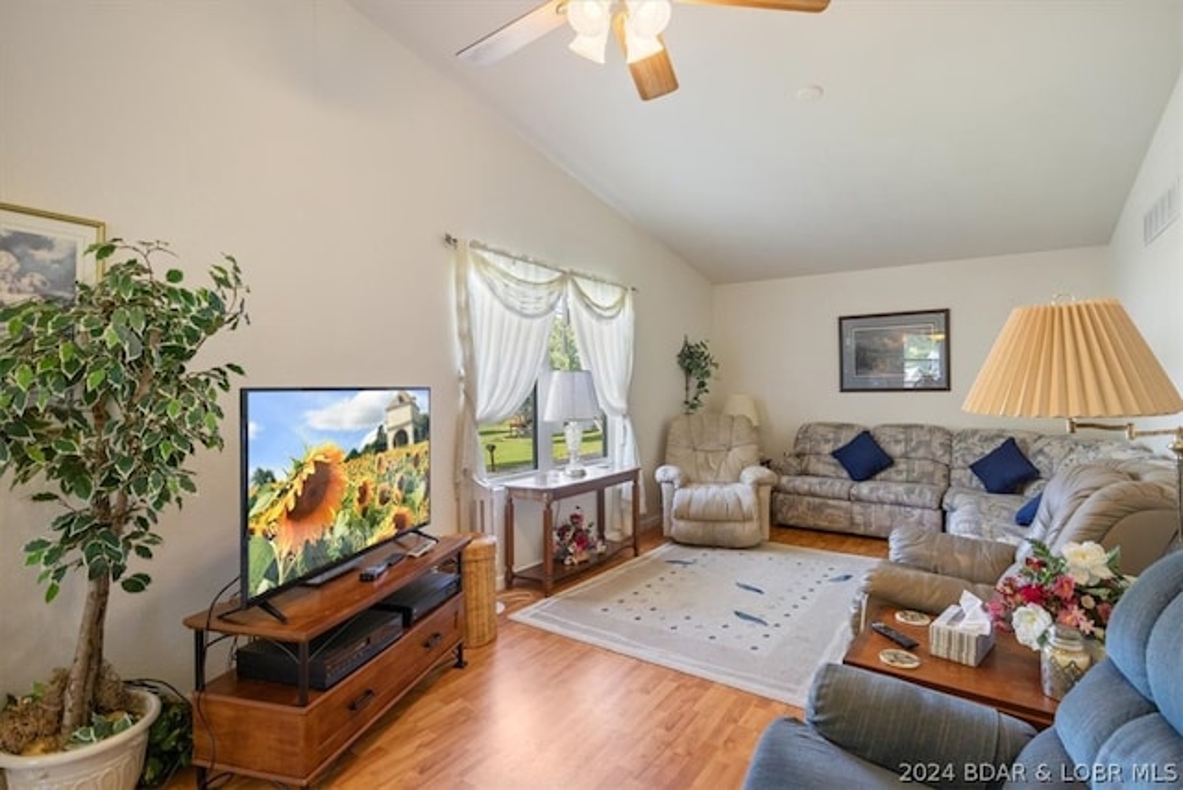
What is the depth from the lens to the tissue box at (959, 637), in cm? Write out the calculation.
Opposite edges: (930, 623), (985, 659)
Physical span across the line of sight ~ 18.0 cm
Span in the image = sqrt((985 - 930)**2 + (659 - 623)**2) = 66 px
Focal length ~ 570 px
Distance = focal length * physical span / span in the image = 570 * 18.0 / 66 = 155.5 cm
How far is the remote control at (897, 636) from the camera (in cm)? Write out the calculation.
Opposite edges: (871, 624), (916, 648)
Physical span across the line of sight ~ 15.2 cm
Span in the image = sqrt((916 - 871)**2 + (648 - 624)**2) = 51 px
Distance = focal length * physical span / span in the image = 570 * 15.2 / 51 = 169.9 cm
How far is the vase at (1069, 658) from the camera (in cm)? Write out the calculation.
Opposite edges: (1060, 624), (1060, 701)
Physical span across the line of sight ~ 18.3 cm
Span in the image = 701 - 624 = 77 px
Distance = focal length * physical span / span in the image = 570 * 18.3 / 77 = 135.5 cm
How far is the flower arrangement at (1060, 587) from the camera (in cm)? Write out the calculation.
Opposite edges: (995, 586), (1129, 586)
Physical span across the line of sight ~ 32.7 cm
Span in the image = 1129 - 995 = 134 px
Distance = focal length * physical span / span in the image = 570 * 32.7 / 134 = 139.1 cm
